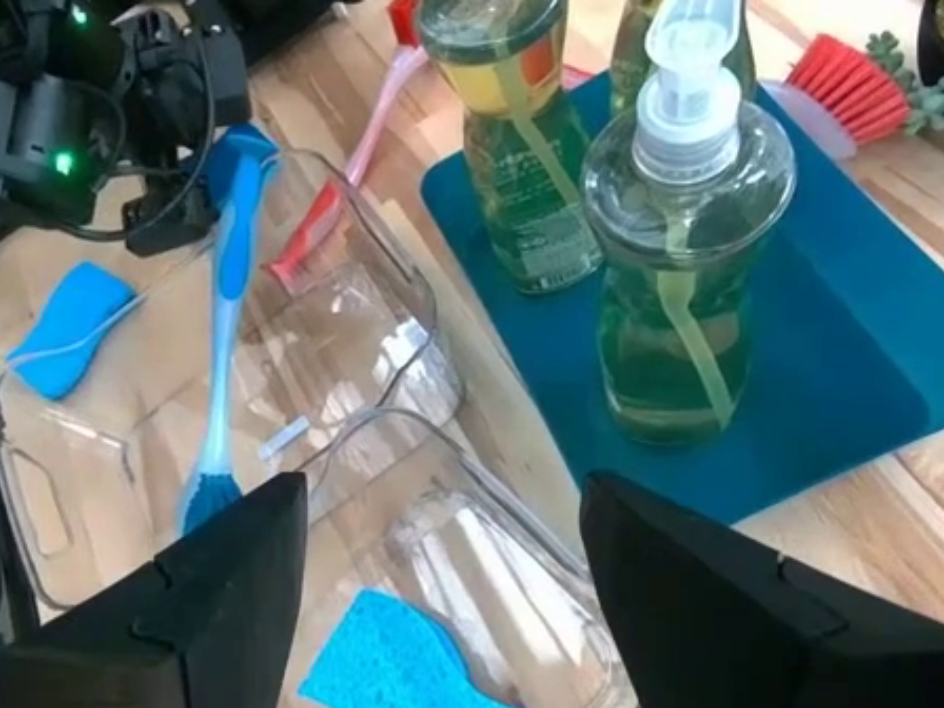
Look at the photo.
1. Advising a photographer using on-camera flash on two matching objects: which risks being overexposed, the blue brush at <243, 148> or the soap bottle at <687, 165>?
the soap bottle
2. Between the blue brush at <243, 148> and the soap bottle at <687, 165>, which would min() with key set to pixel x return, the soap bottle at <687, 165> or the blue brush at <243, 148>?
the blue brush
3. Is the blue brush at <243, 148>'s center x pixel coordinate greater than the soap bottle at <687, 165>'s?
no
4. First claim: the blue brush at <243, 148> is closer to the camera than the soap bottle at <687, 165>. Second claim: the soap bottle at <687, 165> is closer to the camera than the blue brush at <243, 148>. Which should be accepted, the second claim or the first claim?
the second claim
